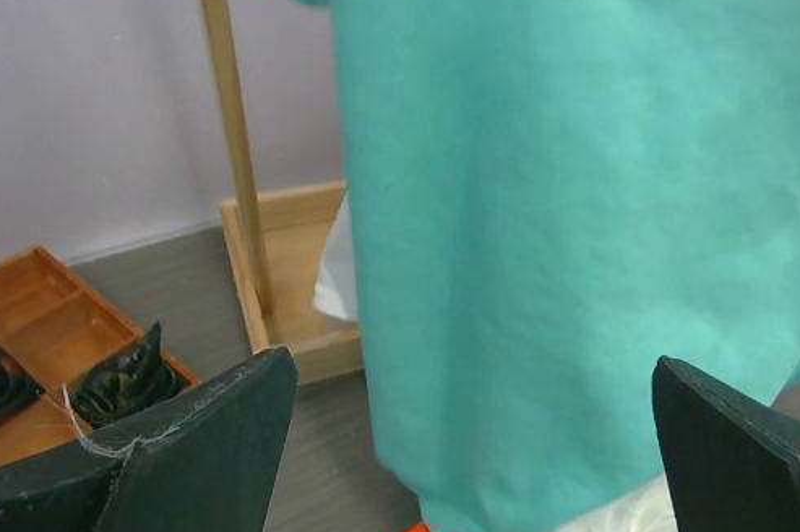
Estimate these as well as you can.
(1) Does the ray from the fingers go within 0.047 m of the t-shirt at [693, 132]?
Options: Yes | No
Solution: No
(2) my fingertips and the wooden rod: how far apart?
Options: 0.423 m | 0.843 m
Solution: 0.423 m
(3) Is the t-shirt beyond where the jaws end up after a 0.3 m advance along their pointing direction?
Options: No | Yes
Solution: No
